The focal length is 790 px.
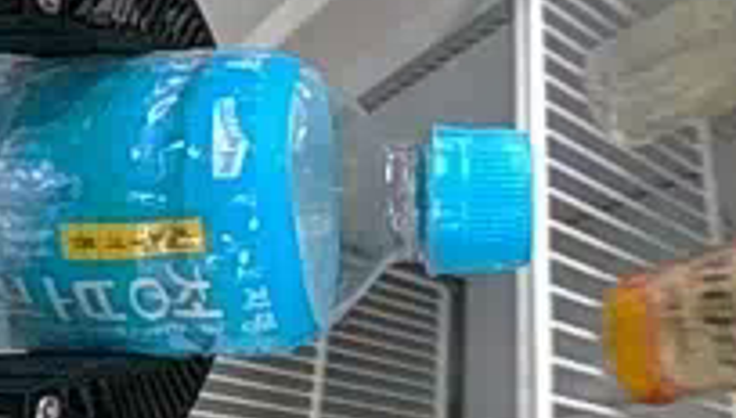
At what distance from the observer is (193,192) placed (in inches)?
5.65

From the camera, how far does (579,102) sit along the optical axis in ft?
1.423

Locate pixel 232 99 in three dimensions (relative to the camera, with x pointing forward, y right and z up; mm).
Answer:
(149, -24, 20)

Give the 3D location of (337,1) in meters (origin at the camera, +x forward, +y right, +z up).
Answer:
(0.517, -0.019, 0.136)

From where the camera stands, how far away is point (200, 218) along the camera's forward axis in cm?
14.4

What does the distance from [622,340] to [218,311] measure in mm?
256

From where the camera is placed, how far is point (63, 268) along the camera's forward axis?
15.1 cm

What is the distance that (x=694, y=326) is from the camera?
0.322m

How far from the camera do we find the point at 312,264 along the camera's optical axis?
152 millimetres

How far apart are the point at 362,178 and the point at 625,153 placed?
0.356 m

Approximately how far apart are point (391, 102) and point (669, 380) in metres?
0.341

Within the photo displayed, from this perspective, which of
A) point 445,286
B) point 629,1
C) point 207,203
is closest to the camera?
point 207,203

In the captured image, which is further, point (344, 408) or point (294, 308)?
point (344, 408)

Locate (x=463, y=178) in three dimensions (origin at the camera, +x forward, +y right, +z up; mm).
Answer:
(161, 20, 6)

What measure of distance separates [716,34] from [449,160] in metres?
0.271

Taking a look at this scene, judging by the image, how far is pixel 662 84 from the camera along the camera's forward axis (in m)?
0.396

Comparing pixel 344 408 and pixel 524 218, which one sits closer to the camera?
pixel 524 218

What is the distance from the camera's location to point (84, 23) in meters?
0.148

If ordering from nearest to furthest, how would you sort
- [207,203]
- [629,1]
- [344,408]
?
[207,203] < [629,1] < [344,408]

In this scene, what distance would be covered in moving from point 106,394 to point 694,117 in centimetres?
34.2

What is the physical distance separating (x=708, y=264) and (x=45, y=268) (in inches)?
10.73

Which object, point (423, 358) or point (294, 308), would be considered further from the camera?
point (423, 358)

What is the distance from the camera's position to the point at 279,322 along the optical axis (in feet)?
0.498
